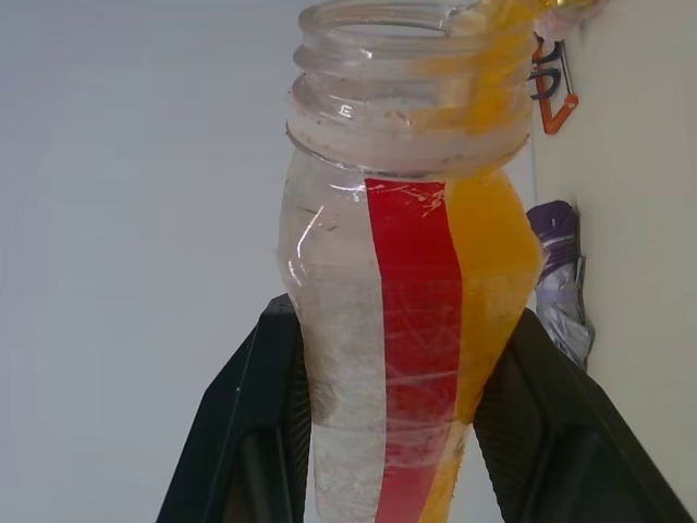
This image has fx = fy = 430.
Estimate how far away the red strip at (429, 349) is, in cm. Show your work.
True size ~ 1.1 cm
Opposite edges: (384, 351), (458, 349)
Size in pixels = sqrt((458 - 384)**2 + (351 - 349)**2) = 74 px
Distance from the camera = focal length * true size / size in pixels = 430 * 1.1 / 74 = 6.4 cm
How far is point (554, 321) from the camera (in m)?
0.449
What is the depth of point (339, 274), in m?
0.063
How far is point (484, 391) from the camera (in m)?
0.076
